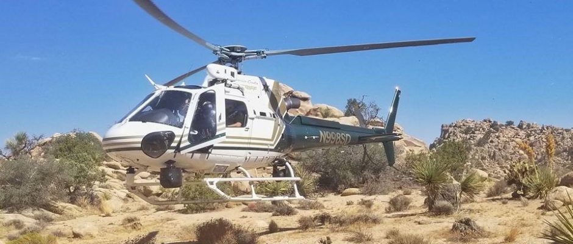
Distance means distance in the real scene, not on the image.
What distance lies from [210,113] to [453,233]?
611 centimetres

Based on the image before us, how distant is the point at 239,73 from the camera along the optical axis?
37.0ft

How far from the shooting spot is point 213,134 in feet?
32.0

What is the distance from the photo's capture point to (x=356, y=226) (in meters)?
12.3

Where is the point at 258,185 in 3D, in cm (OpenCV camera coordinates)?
(-130, 296, 2175)

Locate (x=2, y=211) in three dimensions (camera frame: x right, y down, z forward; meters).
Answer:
(-11.32, 3.56, 18.44)

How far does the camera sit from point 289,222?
14.8m

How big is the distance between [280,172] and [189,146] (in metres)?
3.38

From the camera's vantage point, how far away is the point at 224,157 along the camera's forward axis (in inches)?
399

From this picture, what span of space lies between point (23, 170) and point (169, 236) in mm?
10709

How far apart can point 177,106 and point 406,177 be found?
19.2m

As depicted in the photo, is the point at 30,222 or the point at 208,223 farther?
the point at 30,222

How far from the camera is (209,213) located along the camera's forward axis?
17859mm

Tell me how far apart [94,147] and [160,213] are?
658 inches

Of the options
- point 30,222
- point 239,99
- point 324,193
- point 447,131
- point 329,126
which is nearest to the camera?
point 239,99

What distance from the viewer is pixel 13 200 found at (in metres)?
18.8

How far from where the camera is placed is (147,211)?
1952 cm

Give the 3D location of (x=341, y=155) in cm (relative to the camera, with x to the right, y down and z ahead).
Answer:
(311, 187, 2611)

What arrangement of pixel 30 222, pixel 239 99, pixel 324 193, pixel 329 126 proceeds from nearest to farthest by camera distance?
pixel 239 99 → pixel 329 126 → pixel 30 222 → pixel 324 193

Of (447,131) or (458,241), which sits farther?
(447,131)

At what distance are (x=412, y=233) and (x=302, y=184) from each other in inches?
442

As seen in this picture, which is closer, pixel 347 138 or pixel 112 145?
pixel 112 145

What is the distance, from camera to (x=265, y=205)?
1819cm
